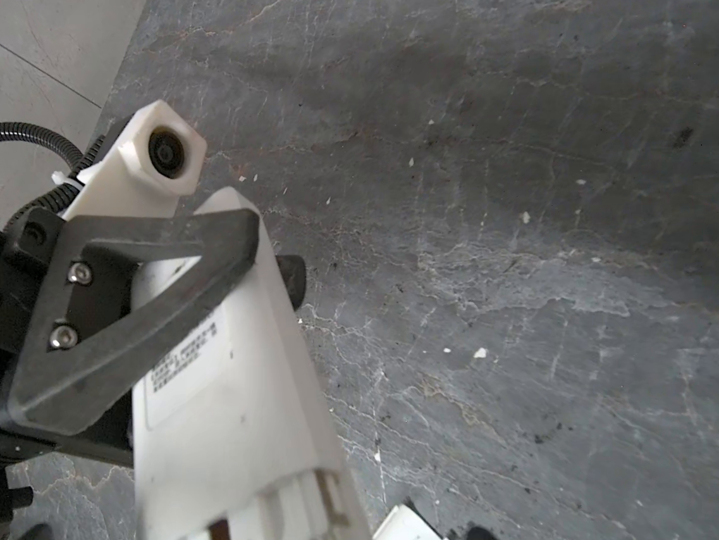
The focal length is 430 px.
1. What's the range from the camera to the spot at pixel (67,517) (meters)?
approx. 0.340 m
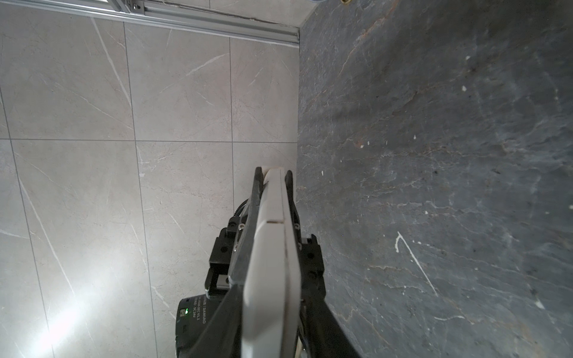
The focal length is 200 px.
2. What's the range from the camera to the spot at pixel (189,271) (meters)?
approx. 0.622 m
